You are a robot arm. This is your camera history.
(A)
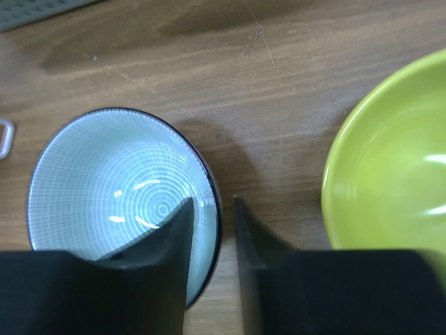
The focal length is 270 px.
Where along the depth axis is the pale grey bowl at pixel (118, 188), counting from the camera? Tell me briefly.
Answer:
Somewhere near 6.7 in.
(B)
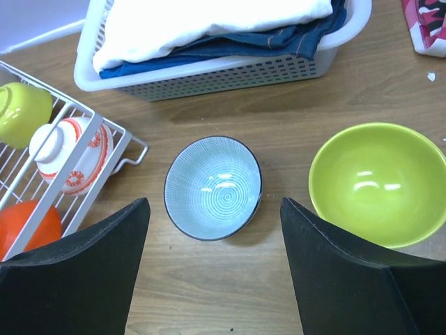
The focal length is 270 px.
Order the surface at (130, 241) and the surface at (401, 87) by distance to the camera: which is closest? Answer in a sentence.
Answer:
The surface at (130, 241) is closer to the camera.
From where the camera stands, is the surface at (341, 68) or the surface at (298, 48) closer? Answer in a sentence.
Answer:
It's the surface at (298, 48).
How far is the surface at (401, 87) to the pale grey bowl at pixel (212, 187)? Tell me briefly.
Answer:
approx 9.5 in
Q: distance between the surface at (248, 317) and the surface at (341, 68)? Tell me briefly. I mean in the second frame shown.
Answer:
Best guess: 12.2 in.
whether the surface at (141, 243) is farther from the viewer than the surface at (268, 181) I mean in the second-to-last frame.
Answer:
no
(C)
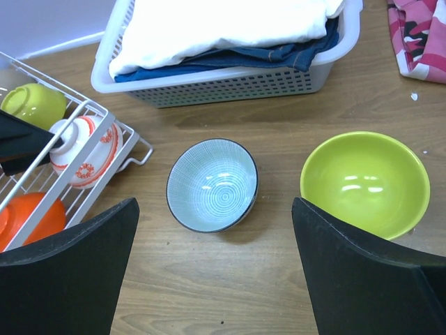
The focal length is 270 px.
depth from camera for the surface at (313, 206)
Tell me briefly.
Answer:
Somewhere near 5.0 in.
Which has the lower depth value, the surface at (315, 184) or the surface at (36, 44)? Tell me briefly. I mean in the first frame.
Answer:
The surface at (315, 184), by the look of it.
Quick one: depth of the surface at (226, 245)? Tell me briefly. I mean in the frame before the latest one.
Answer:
Depth: 12.7 in.
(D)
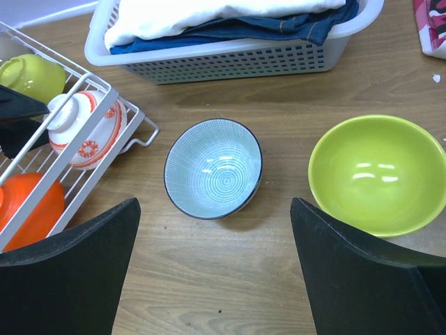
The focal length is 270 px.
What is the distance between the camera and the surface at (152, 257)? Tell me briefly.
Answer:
13.5 in from the camera.
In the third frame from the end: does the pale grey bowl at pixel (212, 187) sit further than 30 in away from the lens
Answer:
no
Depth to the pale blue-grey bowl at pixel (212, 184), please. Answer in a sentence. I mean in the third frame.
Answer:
I'd estimate 13.8 in.
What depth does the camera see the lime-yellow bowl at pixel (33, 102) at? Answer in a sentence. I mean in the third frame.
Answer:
It's about 17.3 in away.
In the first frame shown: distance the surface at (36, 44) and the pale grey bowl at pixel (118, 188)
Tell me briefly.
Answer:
Approximately 5.9 in.
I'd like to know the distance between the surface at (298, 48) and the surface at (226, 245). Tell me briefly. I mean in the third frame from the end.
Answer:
Around 8.7 in, point to point.
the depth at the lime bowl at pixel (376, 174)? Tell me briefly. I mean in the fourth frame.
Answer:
10.5 in from the camera.
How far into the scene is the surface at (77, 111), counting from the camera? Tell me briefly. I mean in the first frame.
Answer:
8.3 in or so.
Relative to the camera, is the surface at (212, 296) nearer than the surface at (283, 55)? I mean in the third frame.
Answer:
no
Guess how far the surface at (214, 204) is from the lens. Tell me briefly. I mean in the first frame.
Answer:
Estimated at 5.2 in.
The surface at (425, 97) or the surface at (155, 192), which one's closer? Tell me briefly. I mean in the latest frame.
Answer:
Looks like the surface at (425, 97).
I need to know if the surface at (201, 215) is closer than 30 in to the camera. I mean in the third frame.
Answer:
yes
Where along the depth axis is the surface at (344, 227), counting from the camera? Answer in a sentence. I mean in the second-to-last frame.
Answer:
Its depth is about 3.9 in.
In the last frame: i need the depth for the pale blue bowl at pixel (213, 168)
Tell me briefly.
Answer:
About 12.9 in.
